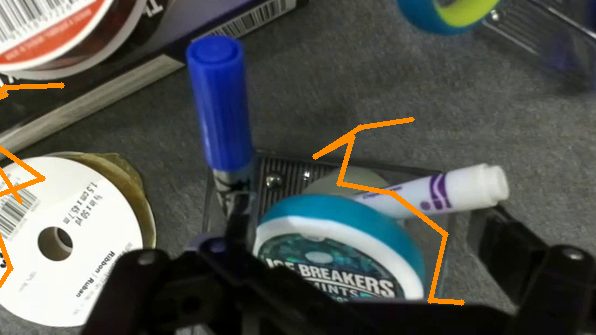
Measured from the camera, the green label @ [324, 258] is 15.4 cm away.
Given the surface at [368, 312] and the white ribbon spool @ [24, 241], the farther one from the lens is the white ribbon spool @ [24, 241].
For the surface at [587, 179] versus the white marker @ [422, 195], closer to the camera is the white marker @ [422, 195].
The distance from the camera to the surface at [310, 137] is 23.2 cm.
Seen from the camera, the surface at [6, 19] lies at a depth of 13.7 cm.
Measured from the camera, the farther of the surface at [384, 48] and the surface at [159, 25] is the surface at [384, 48].
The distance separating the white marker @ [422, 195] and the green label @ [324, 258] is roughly 4.4 cm.
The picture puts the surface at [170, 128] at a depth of 23.0 cm.
